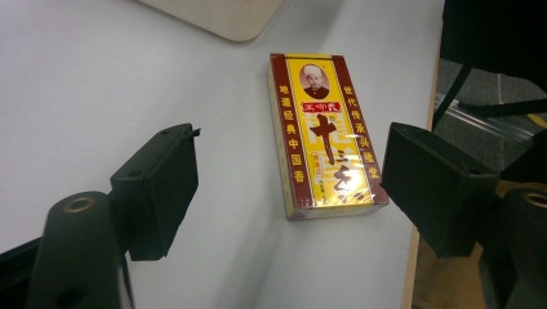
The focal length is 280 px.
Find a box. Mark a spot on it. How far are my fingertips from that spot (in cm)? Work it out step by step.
Where the fingertips would meet: pixel (285, 142), depth ≈ 10.8 cm
Box: pixel (330, 175), depth ≈ 16.7 cm
Forward = object depth − fingertip depth = 16.7 − 10.8 = 5.9 cm
Right of the fingertips ≈ 2.9 cm
Down from the fingertips ≈ 1.7 cm
Distance = √(forward² + right² + down²) = √(5.9² + 2.9² + 1.7²) = 6.8 cm
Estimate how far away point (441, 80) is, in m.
1.34
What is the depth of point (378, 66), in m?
0.26
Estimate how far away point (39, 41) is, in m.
0.21
